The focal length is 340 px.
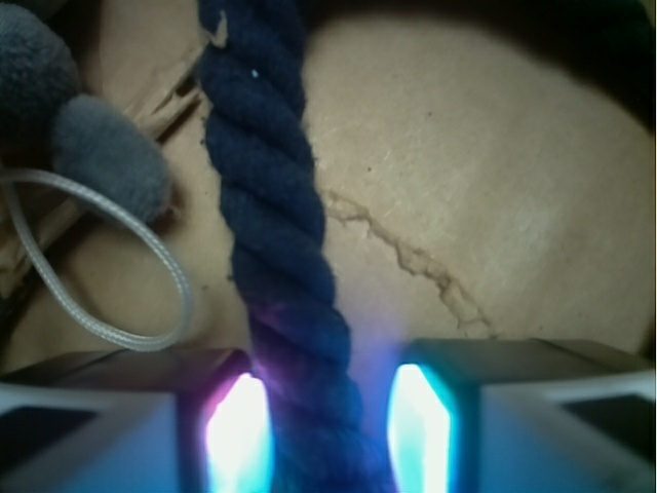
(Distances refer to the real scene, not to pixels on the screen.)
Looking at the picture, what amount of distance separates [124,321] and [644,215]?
0.105 meters

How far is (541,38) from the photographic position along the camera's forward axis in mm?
65

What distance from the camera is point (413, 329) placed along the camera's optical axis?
6.3 centimetres

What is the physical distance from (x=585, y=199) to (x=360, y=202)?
0.144 feet

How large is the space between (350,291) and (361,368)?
0.014 m

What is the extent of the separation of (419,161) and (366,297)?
2.8 centimetres

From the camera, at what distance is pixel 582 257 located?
0.061m

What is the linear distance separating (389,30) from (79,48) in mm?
67

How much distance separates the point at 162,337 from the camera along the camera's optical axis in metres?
0.064

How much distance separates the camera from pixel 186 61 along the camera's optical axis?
0.214 ft

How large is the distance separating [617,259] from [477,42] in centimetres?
5.1

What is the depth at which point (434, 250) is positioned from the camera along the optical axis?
6.4 cm

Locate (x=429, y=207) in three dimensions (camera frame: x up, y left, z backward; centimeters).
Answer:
(0.8, -2.2, -6.5)

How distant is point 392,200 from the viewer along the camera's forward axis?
65 mm

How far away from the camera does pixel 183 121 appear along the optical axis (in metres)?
0.067

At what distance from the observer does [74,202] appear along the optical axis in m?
0.061

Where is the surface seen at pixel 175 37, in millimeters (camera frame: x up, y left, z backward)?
(44, 28, -67)

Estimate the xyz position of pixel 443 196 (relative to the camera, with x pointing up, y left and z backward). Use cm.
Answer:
(1.1, -2.5, -6.5)
